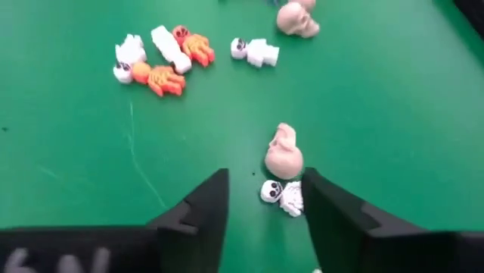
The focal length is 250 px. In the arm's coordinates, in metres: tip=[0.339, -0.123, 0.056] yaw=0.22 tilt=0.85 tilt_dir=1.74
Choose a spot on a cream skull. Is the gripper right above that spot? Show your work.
Cream skull: at (284, 154)
Spot straight below the gripper: (257, 197)
Gap right in the picture ≈ 0.014 m
Gap up in the picture ≈ 0.020 m
Picture right, in the arm's axes = (cos(yaw), sin(yaw)) = (cos(0.22), sin(0.22)) = (0.976, 0.218)
Picture up, in the arm's axes = (-sin(yaw), cos(yaw)) = (-0.218, 0.976)
Move = gap right * picture right + gap up * picture up = 0.014 * (0.976, 0.218) + 0.020 * (-0.218, 0.976) = (0.009, 0.023) m
New position = tip + move = (0.339, -0.123) + (0.009, 0.023) = (0.348, -0.100) m
Length of the move = sqrt(0.009^2 + 0.023^2) = 0.025 m
Lined up (within 0.02 m)? 0.025 >= 0.02, so no
